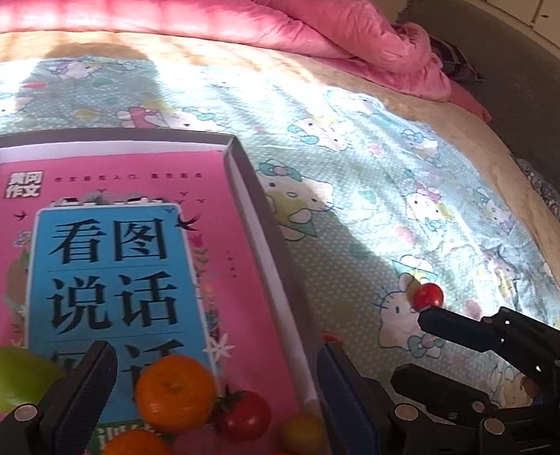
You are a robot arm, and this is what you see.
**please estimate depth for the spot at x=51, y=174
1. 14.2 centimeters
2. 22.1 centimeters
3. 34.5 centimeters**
2. 22.1 centimeters

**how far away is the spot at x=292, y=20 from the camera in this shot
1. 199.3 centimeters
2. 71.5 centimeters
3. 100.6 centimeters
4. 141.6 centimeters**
2. 71.5 centimeters

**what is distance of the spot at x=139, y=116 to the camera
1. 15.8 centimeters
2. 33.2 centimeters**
2. 33.2 centimeters

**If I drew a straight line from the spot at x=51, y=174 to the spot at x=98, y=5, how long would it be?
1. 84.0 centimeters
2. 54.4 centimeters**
2. 54.4 centimeters

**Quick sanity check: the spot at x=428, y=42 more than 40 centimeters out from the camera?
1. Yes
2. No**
1. Yes

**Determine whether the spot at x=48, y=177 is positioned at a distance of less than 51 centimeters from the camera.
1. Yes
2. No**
1. Yes

